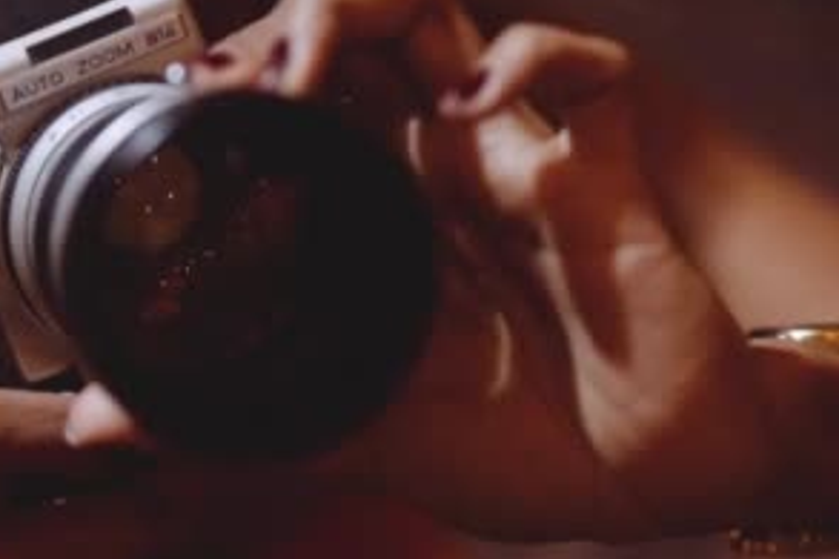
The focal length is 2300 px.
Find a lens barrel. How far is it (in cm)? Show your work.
Pixel: (224, 262)
Edge pixels: (18, 164), (419, 354)
Span in the image = sqrt((419 - 18)^2 + (354 - 164)^2) = 444 px
Actual span: about 7.9 cm
Depth = focal length * actual span / span in the image = 2300 * 7.9 / 444 = 40.9 cm
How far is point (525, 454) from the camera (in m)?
0.47
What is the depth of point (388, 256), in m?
0.41
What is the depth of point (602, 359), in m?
0.46
